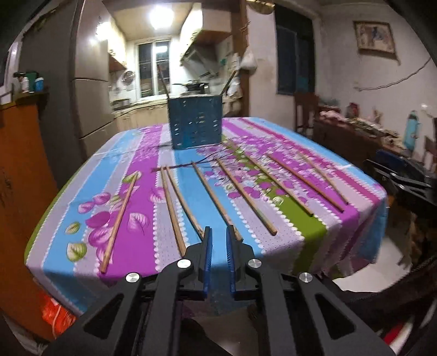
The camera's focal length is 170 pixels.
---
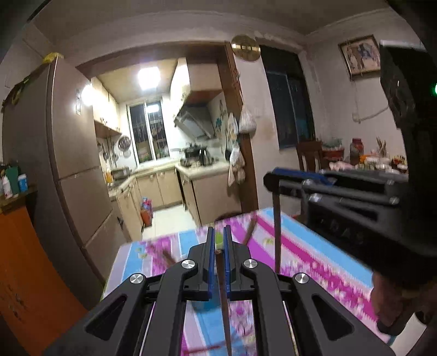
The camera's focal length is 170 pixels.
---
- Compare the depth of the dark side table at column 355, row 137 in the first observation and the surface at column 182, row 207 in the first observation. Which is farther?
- The dark side table at column 355, row 137 in the first observation is deeper.
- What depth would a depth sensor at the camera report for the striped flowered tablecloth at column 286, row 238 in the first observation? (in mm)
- Maybe 187 millimetres.
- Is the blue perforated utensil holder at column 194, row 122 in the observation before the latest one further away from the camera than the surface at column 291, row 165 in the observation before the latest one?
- Yes
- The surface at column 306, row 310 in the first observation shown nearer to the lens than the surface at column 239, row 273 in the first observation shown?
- Yes
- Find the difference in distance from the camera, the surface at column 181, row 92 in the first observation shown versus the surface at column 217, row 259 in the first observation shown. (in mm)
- 2949 millimetres farther.
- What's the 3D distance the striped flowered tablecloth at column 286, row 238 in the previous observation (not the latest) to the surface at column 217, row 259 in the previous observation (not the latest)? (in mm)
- Roughly 89 millimetres in a straight line.
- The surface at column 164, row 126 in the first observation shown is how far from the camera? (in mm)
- I'd estimate 729 millimetres.
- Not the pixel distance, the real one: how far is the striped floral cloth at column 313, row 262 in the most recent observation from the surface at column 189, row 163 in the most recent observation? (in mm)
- I'd say 2036 millimetres.
